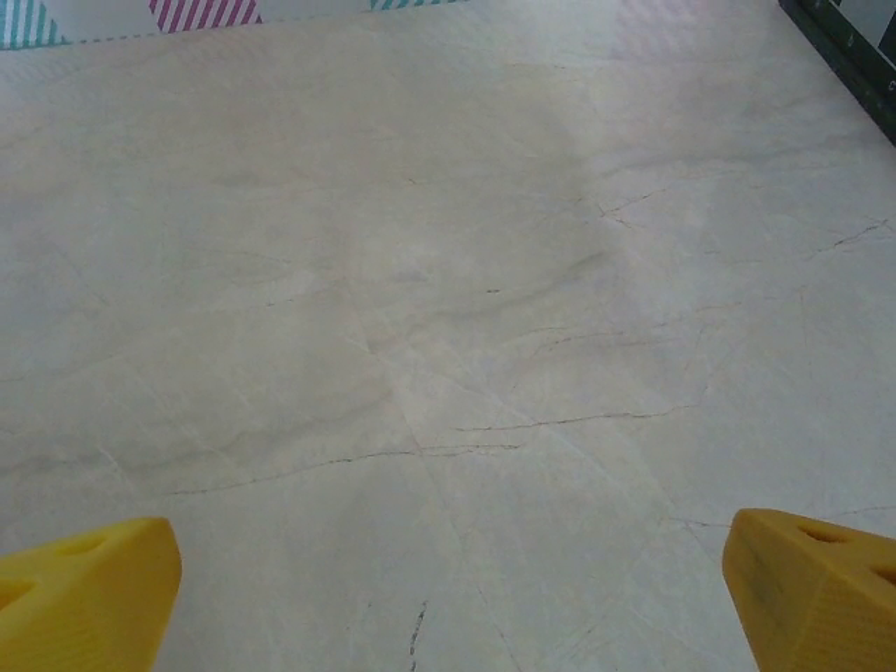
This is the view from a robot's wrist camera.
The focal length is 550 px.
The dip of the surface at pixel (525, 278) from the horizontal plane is 0°.
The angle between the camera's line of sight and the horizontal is 52°.
